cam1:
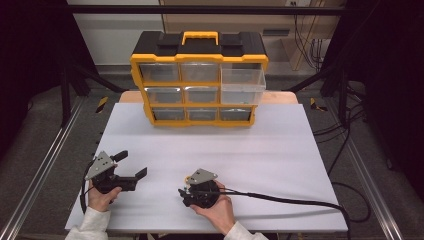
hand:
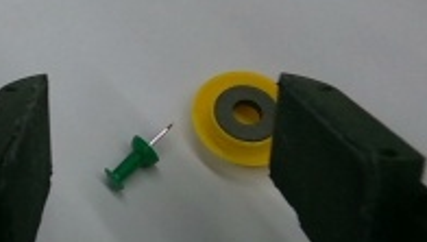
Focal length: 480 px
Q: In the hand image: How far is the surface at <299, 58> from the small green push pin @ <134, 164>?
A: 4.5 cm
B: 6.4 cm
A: B: 6.4 cm
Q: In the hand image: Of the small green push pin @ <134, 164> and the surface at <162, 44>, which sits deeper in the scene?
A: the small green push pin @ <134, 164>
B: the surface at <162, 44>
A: B: the surface at <162, 44>
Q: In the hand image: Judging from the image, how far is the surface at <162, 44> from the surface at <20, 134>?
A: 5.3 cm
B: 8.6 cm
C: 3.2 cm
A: B: 8.6 cm
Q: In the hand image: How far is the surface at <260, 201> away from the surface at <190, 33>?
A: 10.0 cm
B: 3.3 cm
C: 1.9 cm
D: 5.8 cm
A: D: 5.8 cm
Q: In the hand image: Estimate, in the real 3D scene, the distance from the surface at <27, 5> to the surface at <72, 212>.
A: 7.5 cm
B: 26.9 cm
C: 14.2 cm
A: A: 7.5 cm
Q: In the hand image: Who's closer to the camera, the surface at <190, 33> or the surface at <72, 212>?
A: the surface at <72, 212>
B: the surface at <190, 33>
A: A: the surface at <72, 212>
